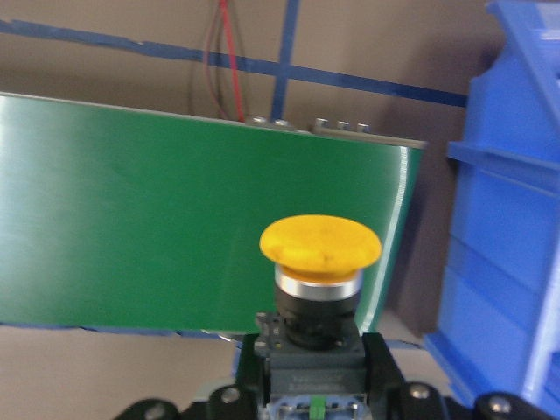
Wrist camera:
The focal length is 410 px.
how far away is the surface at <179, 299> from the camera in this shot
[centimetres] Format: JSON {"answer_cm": 28.5}
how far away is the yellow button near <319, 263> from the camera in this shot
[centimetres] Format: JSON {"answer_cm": 13.3}
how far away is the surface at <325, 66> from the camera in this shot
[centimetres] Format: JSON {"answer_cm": 32.0}
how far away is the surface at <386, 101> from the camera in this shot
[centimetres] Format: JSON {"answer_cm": 33.5}
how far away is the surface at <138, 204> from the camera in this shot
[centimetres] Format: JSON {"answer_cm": 26.6}
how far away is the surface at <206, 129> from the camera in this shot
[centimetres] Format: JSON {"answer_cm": 25.8}
